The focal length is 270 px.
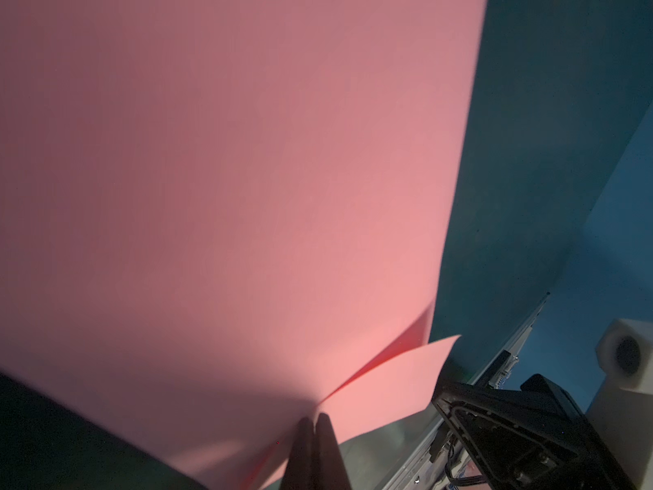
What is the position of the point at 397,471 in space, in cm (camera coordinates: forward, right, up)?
(25.0, 6.6, -19.8)

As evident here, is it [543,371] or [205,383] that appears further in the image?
[543,371]

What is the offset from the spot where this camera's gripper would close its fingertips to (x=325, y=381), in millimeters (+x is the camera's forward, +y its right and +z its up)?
(1, 5, 11)

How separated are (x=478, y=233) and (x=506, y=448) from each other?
6.33 inches

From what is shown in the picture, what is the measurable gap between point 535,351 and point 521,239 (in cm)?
51.7

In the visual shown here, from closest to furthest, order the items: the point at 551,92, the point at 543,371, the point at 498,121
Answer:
the point at 498,121, the point at 551,92, the point at 543,371

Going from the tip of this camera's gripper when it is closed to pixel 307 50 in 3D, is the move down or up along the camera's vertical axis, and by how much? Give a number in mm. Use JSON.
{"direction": "up", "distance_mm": 81}

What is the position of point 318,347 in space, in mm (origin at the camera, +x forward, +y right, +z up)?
(81, -2, -29)

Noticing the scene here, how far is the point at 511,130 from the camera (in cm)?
10.8

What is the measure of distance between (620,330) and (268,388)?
21.7cm

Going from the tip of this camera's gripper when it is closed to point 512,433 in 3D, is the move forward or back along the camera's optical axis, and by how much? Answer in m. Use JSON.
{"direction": "forward", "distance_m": 0.097}

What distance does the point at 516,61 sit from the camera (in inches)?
3.47

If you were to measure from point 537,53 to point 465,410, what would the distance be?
0.654 feet

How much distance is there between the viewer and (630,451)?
164 millimetres

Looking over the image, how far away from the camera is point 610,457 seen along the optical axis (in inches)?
6.89

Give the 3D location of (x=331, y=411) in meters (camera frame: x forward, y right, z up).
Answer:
(0.106, 0.002, -0.062)

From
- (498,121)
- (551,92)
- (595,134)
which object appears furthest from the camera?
(595,134)

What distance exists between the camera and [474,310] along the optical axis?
194 mm

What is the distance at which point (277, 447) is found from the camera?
9.1 cm

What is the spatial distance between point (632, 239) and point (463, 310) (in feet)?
1.525

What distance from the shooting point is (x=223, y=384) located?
0.063 m

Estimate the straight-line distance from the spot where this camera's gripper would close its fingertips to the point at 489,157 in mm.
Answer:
106

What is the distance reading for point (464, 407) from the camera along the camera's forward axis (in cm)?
19.4

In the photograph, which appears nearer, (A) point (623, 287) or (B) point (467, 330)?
(B) point (467, 330)

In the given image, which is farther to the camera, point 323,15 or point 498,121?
point 498,121

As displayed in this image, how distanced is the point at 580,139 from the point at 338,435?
0.233m

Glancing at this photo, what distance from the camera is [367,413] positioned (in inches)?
5.21
